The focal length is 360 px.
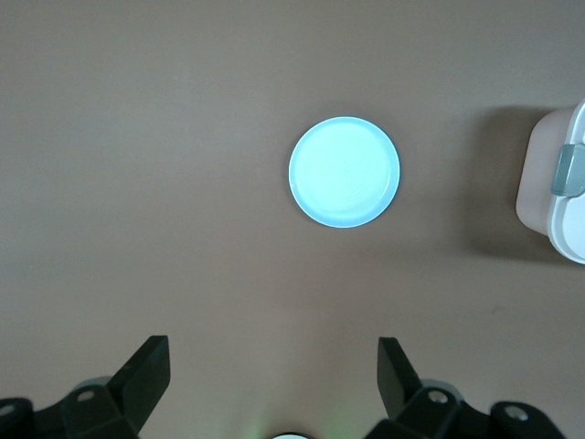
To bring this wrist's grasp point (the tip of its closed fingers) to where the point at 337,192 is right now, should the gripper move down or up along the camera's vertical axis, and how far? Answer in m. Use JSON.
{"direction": "up", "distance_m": 0.116}

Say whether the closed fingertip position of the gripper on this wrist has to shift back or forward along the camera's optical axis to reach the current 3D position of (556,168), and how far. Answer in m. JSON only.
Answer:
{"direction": "forward", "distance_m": 0.290}

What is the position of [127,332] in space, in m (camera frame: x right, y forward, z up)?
(-0.333, 0.699, -0.216)

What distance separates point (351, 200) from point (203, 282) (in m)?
0.315

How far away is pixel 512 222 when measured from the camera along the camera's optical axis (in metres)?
0.612

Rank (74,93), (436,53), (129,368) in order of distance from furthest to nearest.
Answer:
(74,93), (436,53), (129,368)

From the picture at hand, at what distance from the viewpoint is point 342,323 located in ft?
2.186

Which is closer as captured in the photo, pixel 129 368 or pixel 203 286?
pixel 129 368

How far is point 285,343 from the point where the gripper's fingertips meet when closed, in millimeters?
544

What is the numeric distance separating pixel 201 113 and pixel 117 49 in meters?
0.179

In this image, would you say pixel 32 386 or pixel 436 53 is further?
pixel 32 386

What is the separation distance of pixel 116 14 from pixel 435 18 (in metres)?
0.527

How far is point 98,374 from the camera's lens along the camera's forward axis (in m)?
0.721

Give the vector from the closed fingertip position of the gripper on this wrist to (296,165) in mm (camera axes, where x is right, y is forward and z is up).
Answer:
(12, 444, 161)

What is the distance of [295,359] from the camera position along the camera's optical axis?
0.686 m

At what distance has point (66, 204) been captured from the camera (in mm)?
658

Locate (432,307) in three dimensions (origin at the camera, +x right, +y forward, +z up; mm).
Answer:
(253, 649, -155)

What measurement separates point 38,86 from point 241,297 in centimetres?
52.3

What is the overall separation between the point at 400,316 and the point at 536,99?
0.433 metres

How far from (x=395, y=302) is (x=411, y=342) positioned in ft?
0.286

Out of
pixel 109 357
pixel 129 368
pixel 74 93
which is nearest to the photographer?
pixel 129 368

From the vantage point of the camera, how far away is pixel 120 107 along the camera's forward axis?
62.0 centimetres

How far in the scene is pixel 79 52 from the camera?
1.991 feet

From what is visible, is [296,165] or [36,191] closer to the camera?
[296,165]

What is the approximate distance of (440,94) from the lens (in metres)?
0.582

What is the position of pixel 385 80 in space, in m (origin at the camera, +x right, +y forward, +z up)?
(0.149, 0.584, 0.236)

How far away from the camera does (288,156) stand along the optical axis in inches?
24.27
